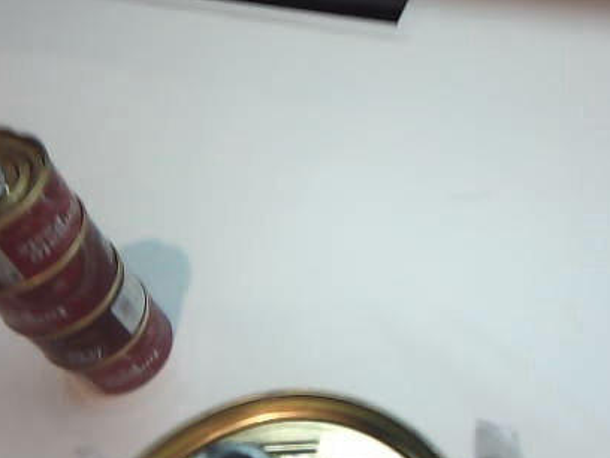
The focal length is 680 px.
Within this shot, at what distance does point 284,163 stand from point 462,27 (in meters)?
0.161

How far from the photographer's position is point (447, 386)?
0.321 m

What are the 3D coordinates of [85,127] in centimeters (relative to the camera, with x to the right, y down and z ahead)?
(-14.8, -6.9, 47.2)

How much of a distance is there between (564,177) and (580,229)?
36 millimetres

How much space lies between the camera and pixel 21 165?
0.840 ft

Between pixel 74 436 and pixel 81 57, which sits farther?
pixel 81 57

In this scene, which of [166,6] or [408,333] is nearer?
[408,333]

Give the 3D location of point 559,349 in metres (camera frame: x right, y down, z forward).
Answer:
(0.122, 0.058, 0.320)

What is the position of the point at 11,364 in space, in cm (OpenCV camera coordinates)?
(-15.5, 7.1, 37.6)

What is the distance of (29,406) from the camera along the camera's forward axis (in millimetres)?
360

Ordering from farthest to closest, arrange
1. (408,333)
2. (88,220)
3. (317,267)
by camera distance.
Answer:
(317,267) → (408,333) → (88,220)

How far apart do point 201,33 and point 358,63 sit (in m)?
0.127

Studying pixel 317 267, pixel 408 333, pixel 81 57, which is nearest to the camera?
pixel 408 333

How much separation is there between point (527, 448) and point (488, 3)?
0.308m

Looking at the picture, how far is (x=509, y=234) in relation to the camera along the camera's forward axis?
36.1 centimetres

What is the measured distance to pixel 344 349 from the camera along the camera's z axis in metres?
0.342

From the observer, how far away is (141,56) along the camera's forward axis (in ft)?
1.655

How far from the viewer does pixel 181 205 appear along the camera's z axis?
416 millimetres

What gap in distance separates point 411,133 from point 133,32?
0.240m

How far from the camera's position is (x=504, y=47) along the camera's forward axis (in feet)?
1.447

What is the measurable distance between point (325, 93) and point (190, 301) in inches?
6.52

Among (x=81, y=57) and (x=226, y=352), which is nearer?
(x=226, y=352)

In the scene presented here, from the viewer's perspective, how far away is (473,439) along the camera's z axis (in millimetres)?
306
